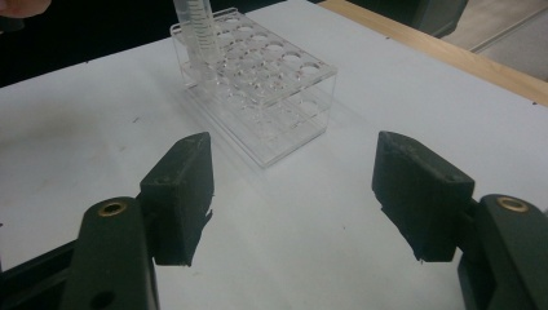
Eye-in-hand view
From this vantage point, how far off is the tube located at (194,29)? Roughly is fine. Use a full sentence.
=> Measured from the camera, the tube located at (194,29) is 25 centimetres away.
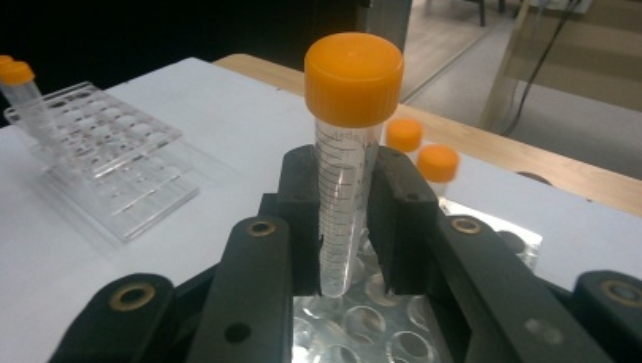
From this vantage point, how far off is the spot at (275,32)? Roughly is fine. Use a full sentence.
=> Measured from the camera, the spot at (275,32) is 127 centimetres away.
